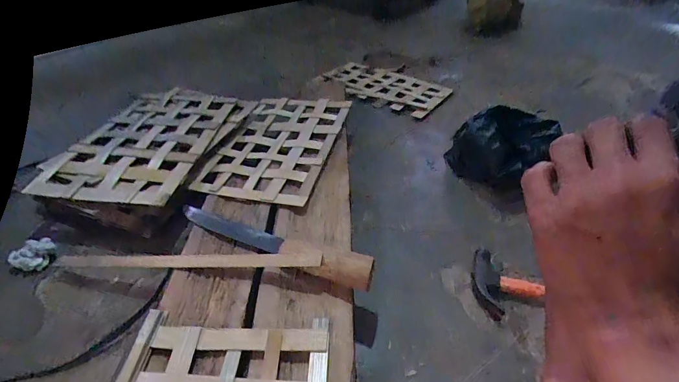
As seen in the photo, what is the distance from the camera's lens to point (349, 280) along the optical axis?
46.5cm

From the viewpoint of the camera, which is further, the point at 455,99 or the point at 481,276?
the point at 455,99

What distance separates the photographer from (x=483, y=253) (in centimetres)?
57.9

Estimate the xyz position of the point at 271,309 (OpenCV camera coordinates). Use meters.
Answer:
(-0.084, 0.148, 0.456)

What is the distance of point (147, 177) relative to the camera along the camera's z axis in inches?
23.73

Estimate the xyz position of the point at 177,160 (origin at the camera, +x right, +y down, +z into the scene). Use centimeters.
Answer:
(-28.2, -5.3, 63.7)

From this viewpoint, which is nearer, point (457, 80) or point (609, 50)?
point (609, 50)

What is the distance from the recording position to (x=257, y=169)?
2.159ft

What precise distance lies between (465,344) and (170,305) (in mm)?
382

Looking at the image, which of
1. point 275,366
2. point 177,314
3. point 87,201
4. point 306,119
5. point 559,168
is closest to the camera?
point 559,168

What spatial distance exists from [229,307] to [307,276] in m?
0.102

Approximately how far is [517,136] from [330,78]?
1.718 ft

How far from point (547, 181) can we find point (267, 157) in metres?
0.535

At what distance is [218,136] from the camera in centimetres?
71.0

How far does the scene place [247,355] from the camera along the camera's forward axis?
1.319 ft

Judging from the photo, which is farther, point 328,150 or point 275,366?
point 328,150

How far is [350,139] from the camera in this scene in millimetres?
817

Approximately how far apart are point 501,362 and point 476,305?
0.081m

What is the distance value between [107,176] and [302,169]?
0.321m

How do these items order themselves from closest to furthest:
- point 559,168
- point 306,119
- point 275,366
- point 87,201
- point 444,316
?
point 559,168, point 275,366, point 444,316, point 87,201, point 306,119

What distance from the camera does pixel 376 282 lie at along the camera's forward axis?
0.539m

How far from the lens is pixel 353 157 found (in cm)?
81.0

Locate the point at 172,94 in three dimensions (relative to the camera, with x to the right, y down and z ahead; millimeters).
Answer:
(-377, -218, 829)
